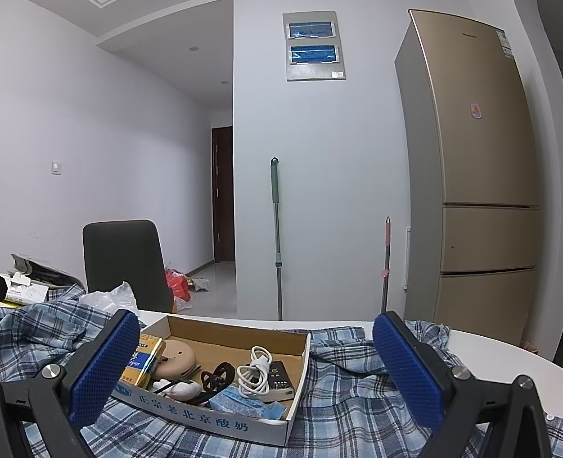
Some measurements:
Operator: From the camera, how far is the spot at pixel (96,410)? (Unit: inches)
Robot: 2.4in
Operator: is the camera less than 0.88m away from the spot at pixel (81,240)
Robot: No
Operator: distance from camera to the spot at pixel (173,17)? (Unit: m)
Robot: 1.548m
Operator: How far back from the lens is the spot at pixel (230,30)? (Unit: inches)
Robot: 73.9in
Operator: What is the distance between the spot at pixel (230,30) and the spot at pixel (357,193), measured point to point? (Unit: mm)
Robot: 1756mm
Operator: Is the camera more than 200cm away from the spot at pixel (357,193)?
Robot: No
